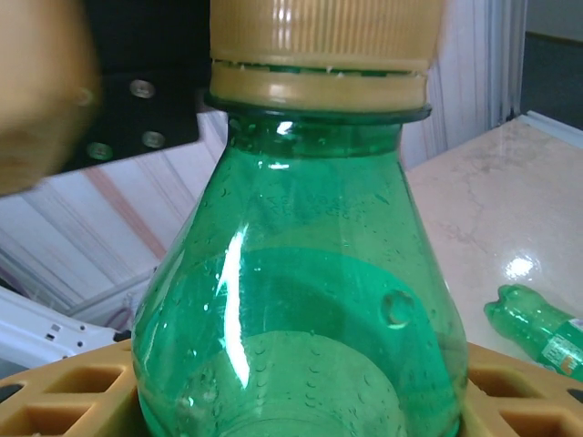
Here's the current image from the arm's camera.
1. Check whether the green bottle at [291, 299] lies at a greater depth than the point at [205, 153].
A: Yes
B: No
B: No
2. How much more remote from the camera is the point at [547, 149] than the point at [517, 238]?
A: 14 mm
B: 53 mm
C: 103 mm
D: 28 mm
C: 103 mm
3. which is deeper the point at [461, 142] or the point at [26, 392]
A: the point at [461, 142]
B: the point at [26, 392]
A: the point at [461, 142]
4. Tell me the distance from the viewpoint to the point at [152, 36].
A: 53 mm
B: 184 mm
C: 99 mm
C: 99 mm
5. At what distance from the camera does the point at [174, 272] appear?
A: 63 mm
B: 40 mm
C: 98 mm
D: 25 mm
A: 63 mm
